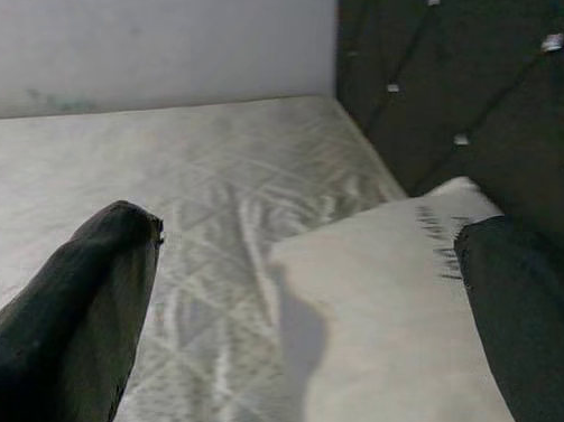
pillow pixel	(406, 316)
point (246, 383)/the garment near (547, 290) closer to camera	no garment in view
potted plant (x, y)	no potted plant in view
